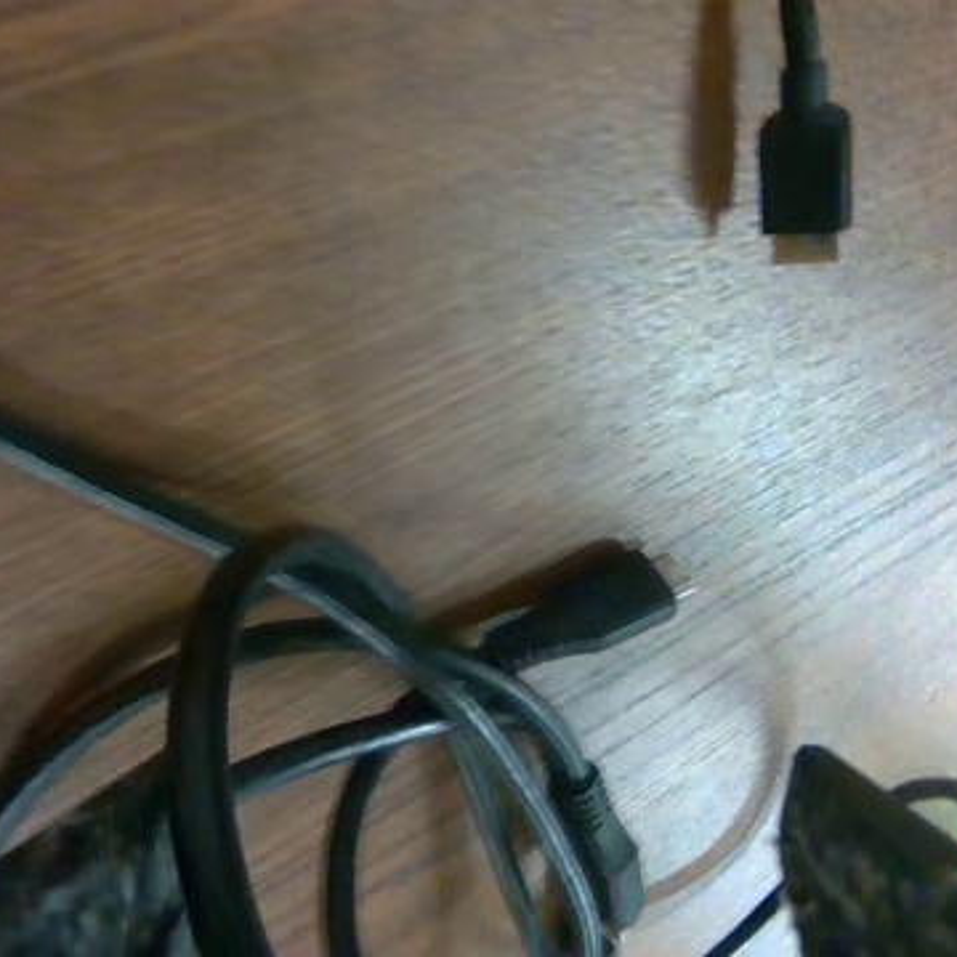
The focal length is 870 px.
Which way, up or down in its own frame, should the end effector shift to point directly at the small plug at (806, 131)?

up

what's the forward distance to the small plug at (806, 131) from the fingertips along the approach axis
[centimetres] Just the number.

8.4

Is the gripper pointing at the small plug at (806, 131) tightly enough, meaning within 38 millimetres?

No

